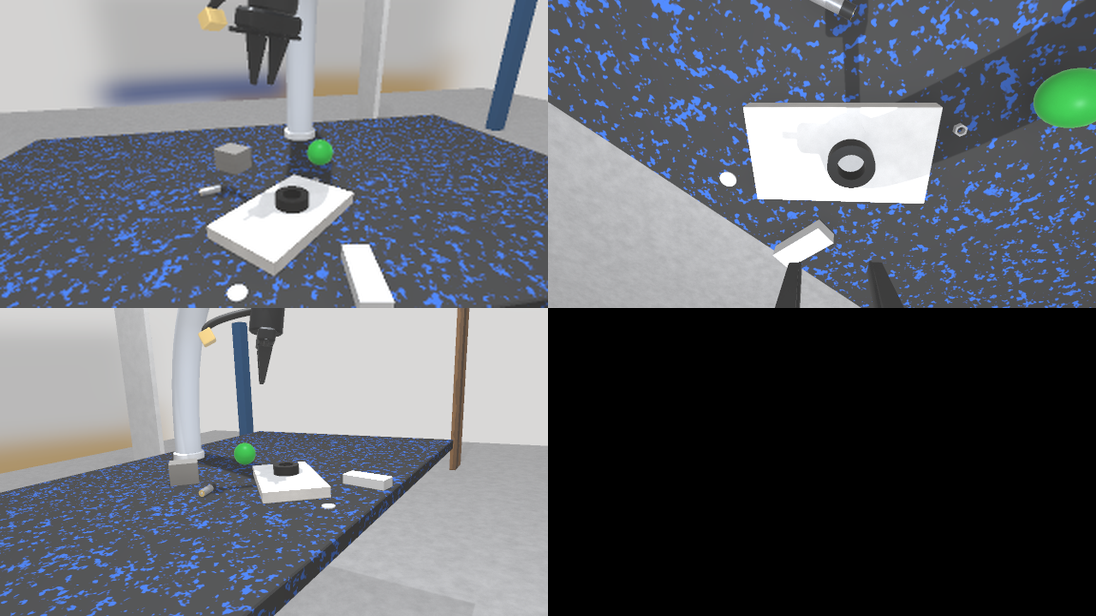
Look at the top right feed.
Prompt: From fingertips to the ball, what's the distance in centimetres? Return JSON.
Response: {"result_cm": 26.4}

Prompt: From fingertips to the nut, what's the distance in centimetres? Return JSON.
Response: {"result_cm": 25.1}

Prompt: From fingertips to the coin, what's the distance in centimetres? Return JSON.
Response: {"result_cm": 27.1}

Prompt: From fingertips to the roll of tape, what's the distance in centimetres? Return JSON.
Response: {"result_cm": 18.7}

